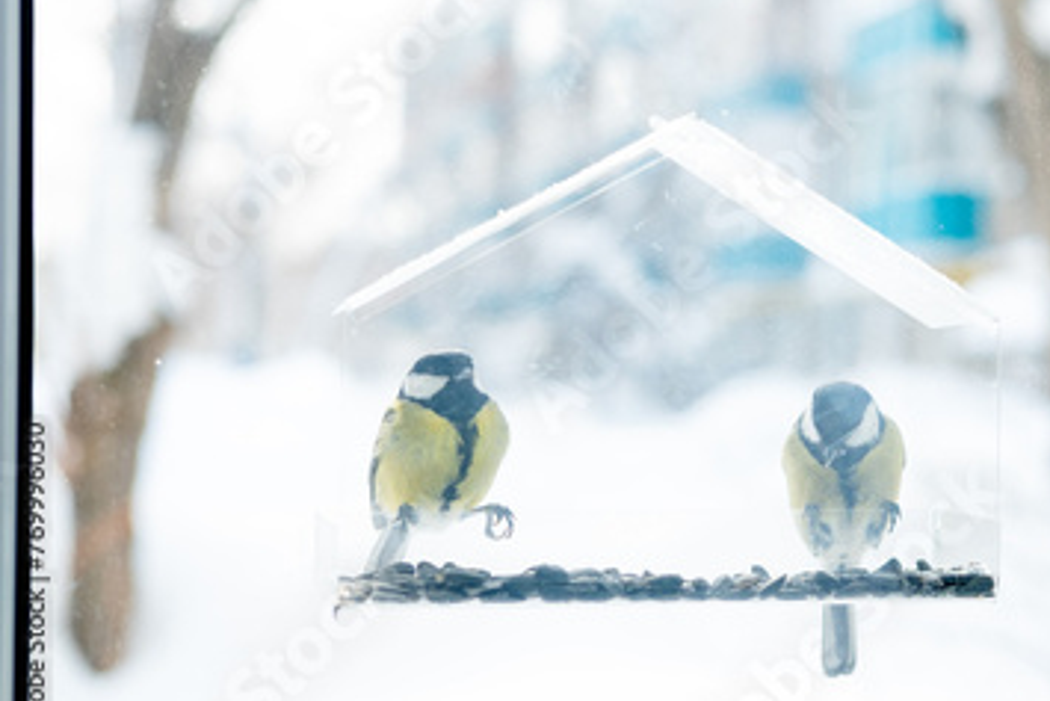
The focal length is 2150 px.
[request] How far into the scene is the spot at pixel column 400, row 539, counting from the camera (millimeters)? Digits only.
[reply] 844
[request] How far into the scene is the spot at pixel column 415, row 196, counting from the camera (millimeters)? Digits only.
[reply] 1153
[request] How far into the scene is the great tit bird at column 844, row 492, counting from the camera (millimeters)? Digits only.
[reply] 850
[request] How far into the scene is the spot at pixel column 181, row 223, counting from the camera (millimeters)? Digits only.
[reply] 1132
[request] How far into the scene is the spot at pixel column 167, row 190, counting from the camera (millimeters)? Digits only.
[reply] 1128
